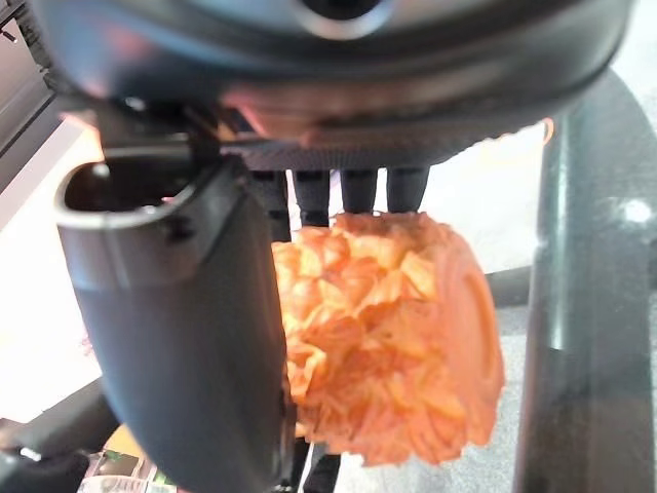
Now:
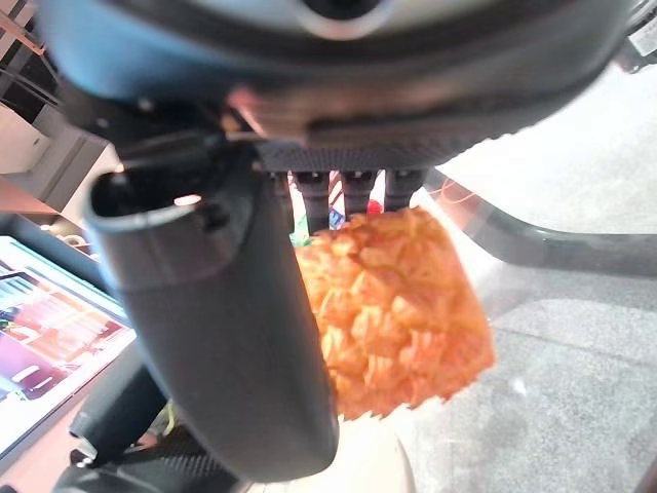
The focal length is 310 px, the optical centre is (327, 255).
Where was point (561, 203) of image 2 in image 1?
hidden
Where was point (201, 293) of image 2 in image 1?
on the gripper
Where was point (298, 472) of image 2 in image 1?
out of view
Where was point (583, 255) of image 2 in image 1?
hidden
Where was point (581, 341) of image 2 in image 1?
hidden
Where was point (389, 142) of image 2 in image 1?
on the gripper
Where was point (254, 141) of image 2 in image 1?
on the gripper
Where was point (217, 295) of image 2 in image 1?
on the gripper
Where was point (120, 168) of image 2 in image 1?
on the gripper
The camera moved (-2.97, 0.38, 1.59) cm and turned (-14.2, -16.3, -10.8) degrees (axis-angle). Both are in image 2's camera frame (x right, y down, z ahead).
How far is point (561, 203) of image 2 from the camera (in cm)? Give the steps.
Match in image 1: hidden, so can't triangulate
Depth by eye ≈ 69.2 cm
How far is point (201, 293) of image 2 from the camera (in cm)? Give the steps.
Match in image 1: it moves with the camera, so can't triangulate
Depth by eye ≈ 5.0 cm
